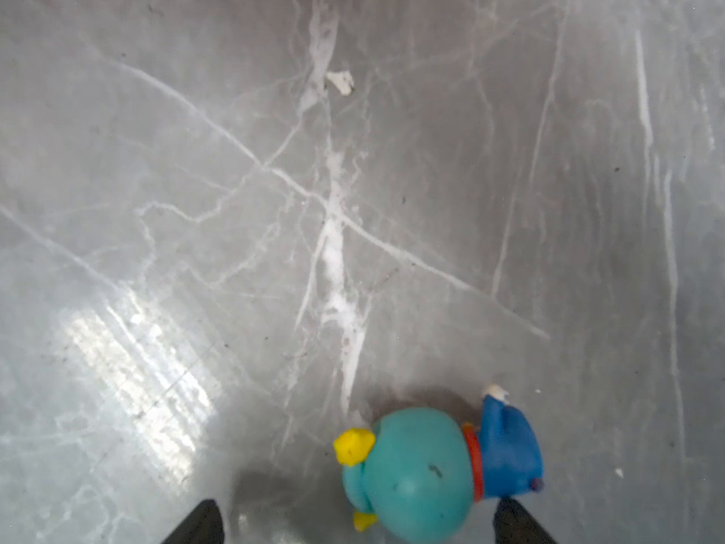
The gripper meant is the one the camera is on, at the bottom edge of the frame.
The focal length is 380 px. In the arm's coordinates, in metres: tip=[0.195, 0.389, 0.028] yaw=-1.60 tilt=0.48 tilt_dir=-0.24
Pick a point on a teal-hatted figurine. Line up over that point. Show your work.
Teal-hatted figurine: at (424, 466)
Going straight down, the gripper lands at: (359, 511)
Offset right in the image ≈ 0.014 m
Offset up in the image ≈ 0.015 m
Image right, in the arm's axes = (cos(yaw), sin(yaw)) = (cos(-1.60), sin(-1.60)) = (-0.029, -1.000)
Image up, in the arm's axes = (-sin(yaw), cos(yaw)) = (1.000, -0.029)
Move = offset right × image right + offset up × image up = 0.014 × (-0.029, -1.000) + 0.015 × (1.000, -0.029) = (0.015, -0.014) m
Goal = tip + move = (0.195, 0.389) + (0.015, -0.014) = (0.210, 0.375) m
Distance to move = √(0.015² + (-0.014)²) = 0.021 m
Lined up already (within 0.02 m)? 0.021 ≥ 0.02, so no
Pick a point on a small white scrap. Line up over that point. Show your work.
Small white scrap: at (342, 78)
Going straight down, the gripper lands at: (359, 511)
Offset right in the image ≈ -0.004 m
Offset up in the image ≈ 0.109 m
Image right, in the arm's axes = (cos(yaw), sin(yaw)) = (cos(-1.60), sin(-1.60)) = (-0.029, -1.000)
Image up, in the arm's axes = (-sin(yaw), cos(yaw)) = (1.000, -0.029)
Move = offset right × image right + offset up × image up = -0.004 × (-0.029, -1.000) + 0.109 × (1.000, -0.029) = (0.109, 0.001) m
Goal = tip + move = (0.195, 0.389) + (0.109, 0.001) = (0.304, 0.390) m
Distance to move = √(0.109² + 0.001²) = 0.109 m
Lined up already (within 0.02 m)? 0.109 ≥ 0.02, so no
